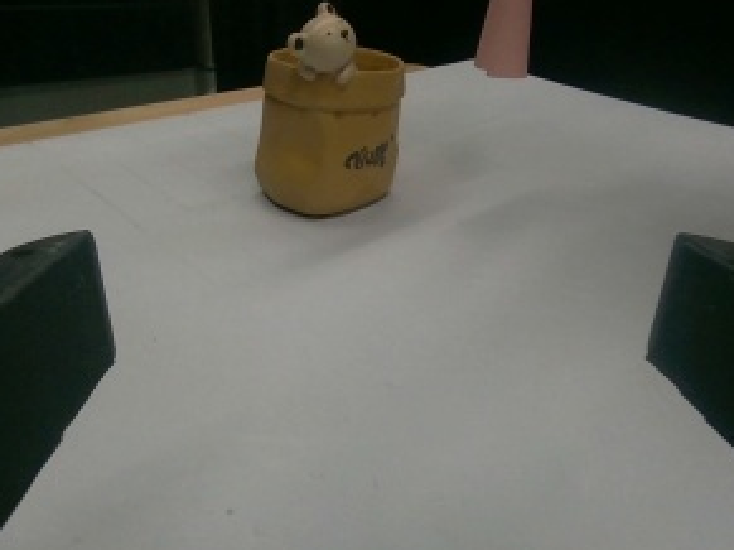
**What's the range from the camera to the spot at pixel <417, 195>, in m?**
About 0.347 metres.

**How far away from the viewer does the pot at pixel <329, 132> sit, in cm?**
Roughly 28.6 centimetres.

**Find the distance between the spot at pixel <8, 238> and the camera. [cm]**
Somewhere near 26.6 centimetres.

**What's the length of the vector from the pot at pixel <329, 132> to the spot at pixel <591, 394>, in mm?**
About 177 millimetres.

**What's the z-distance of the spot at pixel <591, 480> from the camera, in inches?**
Around 6.9 inches.

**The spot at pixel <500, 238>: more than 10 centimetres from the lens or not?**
yes

